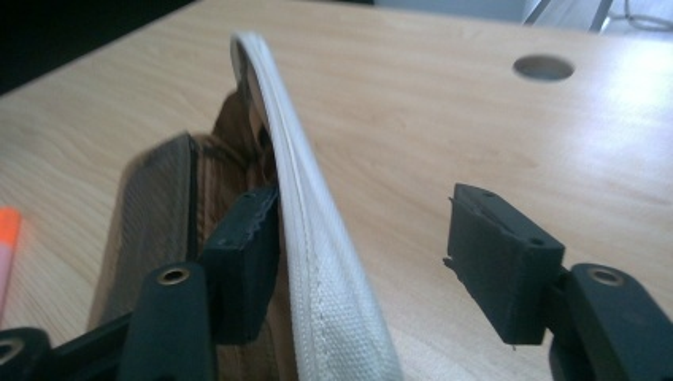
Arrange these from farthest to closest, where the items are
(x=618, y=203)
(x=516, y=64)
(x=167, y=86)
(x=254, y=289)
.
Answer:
(x=167, y=86) → (x=516, y=64) → (x=618, y=203) → (x=254, y=289)

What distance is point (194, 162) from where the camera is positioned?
0.201 meters

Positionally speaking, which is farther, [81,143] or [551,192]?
[81,143]

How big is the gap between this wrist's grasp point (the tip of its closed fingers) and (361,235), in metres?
0.106

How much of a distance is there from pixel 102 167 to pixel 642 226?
15.62 inches

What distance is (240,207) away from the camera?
0.282 feet

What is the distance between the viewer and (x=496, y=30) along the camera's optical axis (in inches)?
14.76

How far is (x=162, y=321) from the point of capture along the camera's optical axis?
5.4 cm

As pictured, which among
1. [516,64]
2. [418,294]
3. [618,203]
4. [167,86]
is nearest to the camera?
[418,294]

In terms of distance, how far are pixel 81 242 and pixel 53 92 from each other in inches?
11.48

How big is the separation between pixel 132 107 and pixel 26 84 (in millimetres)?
218

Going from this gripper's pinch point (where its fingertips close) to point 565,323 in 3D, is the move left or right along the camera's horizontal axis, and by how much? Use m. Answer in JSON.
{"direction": "right", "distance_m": 0.035}

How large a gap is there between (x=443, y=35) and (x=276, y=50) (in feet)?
0.638

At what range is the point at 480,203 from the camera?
8.7 centimetres

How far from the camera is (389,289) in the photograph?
0.622 ft

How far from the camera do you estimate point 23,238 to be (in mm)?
256

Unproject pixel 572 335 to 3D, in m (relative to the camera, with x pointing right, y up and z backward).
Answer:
(0.043, -0.027, -0.063)

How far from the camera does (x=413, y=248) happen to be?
20.5 cm

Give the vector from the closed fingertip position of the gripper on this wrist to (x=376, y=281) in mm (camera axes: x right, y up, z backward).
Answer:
(14, -45, -81)

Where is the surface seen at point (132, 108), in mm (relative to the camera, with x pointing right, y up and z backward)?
(-217, 87, -367)

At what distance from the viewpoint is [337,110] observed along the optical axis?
0.312 m

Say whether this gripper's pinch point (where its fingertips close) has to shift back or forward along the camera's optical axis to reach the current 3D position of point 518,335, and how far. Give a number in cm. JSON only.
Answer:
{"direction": "back", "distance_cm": 3.9}

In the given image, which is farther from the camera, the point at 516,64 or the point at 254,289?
the point at 516,64

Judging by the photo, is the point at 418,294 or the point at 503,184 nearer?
the point at 418,294

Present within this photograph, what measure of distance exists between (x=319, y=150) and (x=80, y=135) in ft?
0.836

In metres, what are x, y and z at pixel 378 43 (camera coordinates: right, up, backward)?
(0.049, 0.167, -0.392)

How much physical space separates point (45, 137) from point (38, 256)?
17.6 centimetres
